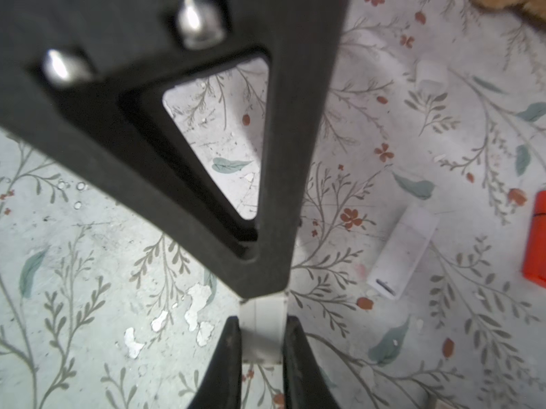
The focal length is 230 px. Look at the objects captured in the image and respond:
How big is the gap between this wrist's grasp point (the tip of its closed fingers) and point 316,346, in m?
0.050

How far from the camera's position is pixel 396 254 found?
0.136m

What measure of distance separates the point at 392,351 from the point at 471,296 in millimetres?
57

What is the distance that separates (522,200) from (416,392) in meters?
0.132

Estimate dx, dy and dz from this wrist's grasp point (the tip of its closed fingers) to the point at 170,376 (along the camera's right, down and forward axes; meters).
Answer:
(-0.052, 0.038, 0.026)

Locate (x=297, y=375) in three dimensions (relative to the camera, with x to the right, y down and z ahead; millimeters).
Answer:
(7, 47, 68)

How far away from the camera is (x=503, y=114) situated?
170mm

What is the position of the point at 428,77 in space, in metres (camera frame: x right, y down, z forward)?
(0.109, -0.084, 0.166)

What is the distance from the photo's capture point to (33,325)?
0.405ft

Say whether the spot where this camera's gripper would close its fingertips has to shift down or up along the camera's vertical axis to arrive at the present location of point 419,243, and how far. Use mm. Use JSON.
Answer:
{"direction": "up", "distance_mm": 28}

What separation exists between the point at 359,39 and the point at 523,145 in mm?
134

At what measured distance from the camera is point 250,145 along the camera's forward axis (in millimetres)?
154

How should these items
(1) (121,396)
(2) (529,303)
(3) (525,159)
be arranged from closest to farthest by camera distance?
(1) (121,396) < (2) (529,303) < (3) (525,159)

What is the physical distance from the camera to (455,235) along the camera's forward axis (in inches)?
5.84

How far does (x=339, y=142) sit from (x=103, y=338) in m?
0.181

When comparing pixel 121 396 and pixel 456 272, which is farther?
pixel 456 272

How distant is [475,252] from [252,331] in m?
0.145

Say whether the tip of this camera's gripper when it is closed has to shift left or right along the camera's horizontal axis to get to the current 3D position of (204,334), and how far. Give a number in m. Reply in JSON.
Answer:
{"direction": "left", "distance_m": 0.034}

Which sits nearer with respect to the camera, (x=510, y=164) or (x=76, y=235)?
(x=76, y=235)

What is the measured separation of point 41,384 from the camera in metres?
0.118

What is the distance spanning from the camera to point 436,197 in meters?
0.153

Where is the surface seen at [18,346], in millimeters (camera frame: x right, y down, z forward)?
(-141, 73, 121)

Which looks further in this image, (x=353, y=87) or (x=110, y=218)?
(x=353, y=87)

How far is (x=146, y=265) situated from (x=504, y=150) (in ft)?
0.807

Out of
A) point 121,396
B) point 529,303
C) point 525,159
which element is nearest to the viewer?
point 121,396

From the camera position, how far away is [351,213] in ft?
0.485

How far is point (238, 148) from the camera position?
6.03 inches
